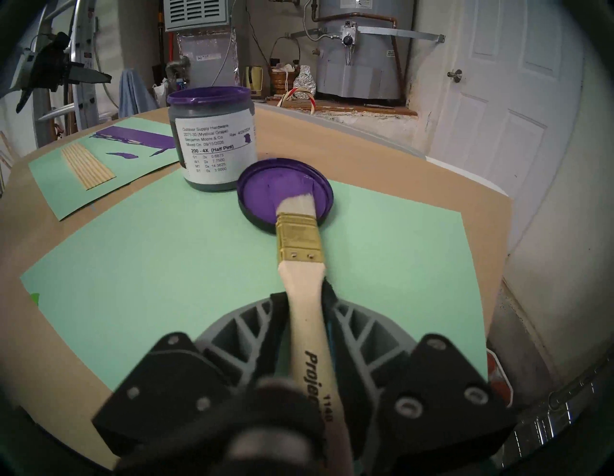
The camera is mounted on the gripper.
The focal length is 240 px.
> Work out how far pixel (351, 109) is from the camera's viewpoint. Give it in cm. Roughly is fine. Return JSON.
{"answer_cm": 138}
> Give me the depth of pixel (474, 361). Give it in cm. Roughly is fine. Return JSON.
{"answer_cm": 10}
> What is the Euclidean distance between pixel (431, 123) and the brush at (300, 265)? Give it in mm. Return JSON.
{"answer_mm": 1580}
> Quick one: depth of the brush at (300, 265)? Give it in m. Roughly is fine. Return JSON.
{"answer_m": 0.12}
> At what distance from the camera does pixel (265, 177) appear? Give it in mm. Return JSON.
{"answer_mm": 185}
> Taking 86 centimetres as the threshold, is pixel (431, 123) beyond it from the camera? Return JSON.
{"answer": true}
